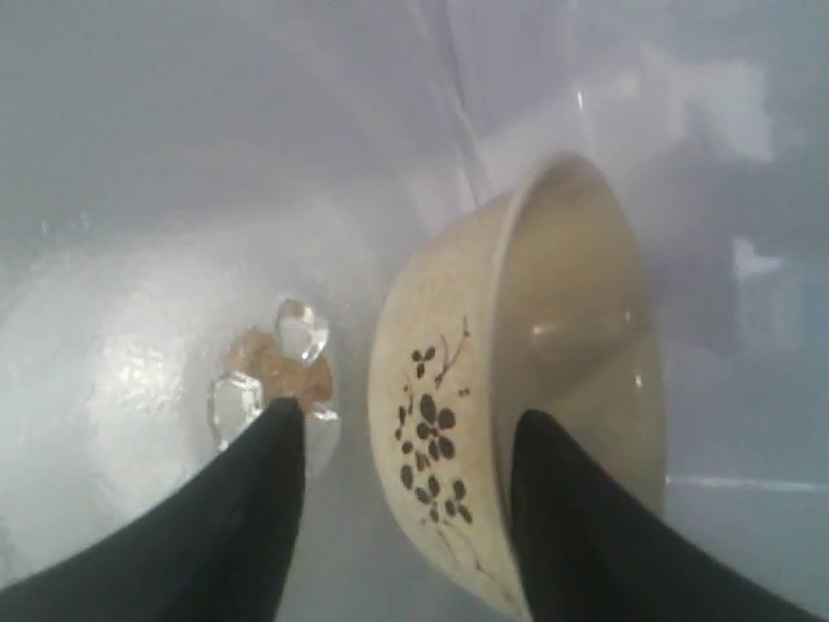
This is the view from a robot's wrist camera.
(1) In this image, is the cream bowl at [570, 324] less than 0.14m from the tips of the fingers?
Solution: yes
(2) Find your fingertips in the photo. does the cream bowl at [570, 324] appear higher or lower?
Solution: higher
